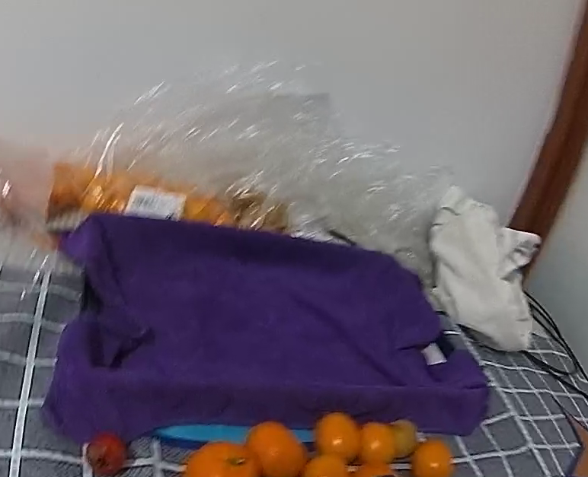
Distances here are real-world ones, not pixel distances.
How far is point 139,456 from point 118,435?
0.061 feet

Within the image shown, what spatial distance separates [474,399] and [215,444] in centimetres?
23.7

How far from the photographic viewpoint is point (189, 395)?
264 mm

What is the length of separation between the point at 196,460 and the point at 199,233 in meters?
0.25

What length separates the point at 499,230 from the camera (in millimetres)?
561

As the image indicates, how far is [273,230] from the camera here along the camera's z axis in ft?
1.69

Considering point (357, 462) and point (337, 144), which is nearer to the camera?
point (357, 462)

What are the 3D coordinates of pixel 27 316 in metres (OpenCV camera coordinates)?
(-0.194, 0.052, 0.300)

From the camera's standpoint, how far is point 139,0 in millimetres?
467

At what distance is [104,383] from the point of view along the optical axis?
0.784ft

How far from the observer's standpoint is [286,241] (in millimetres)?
477

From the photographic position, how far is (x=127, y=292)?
36.5cm

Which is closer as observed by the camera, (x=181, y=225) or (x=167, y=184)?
(x=181, y=225)

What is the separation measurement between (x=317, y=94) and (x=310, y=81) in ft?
0.06

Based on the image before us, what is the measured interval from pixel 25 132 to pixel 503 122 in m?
0.70

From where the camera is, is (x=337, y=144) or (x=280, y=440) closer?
(x=280, y=440)

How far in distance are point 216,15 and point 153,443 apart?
1.526ft

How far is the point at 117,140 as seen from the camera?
1.582 feet

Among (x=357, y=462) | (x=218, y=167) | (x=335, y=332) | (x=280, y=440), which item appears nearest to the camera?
(x=280, y=440)

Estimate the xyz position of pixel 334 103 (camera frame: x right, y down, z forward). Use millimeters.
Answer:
(61, -181, 608)

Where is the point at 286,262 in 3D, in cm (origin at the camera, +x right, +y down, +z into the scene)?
(-0.7, 2.4, 47.8)

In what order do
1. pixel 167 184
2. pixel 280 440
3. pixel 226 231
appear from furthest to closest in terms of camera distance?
pixel 167 184
pixel 226 231
pixel 280 440

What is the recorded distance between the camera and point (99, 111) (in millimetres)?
506
